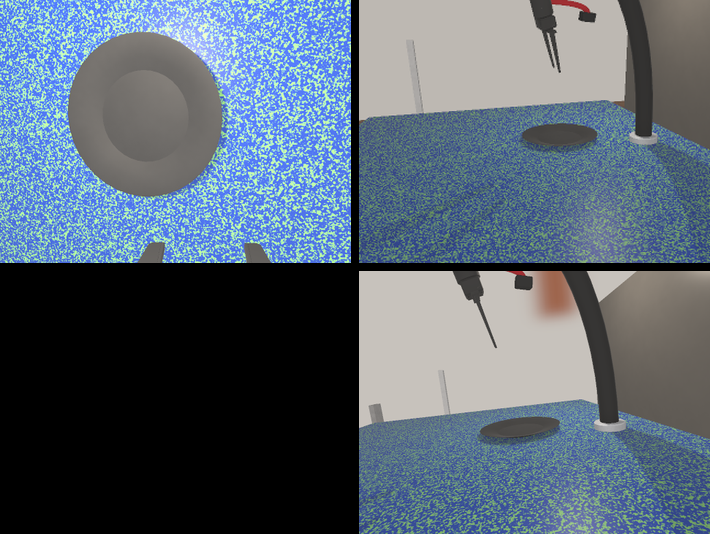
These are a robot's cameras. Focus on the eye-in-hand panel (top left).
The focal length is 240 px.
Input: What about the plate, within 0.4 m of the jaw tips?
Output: Yes.
